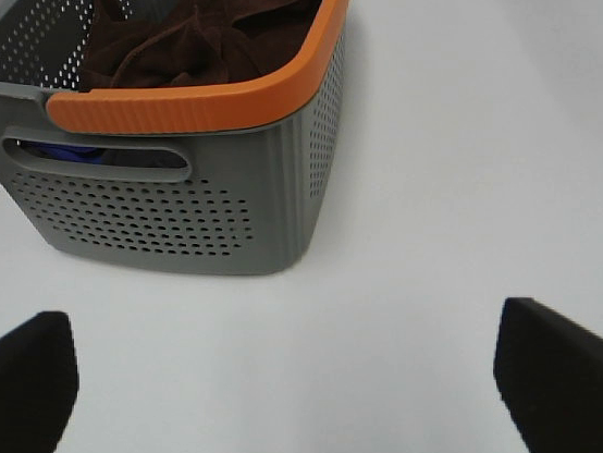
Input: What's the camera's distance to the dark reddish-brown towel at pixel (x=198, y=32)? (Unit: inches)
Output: approx. 16.8 inches
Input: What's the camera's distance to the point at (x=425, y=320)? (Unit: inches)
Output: approx. 15.6 inches
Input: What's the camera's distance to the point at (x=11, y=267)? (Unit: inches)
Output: approx. 17.6 inches
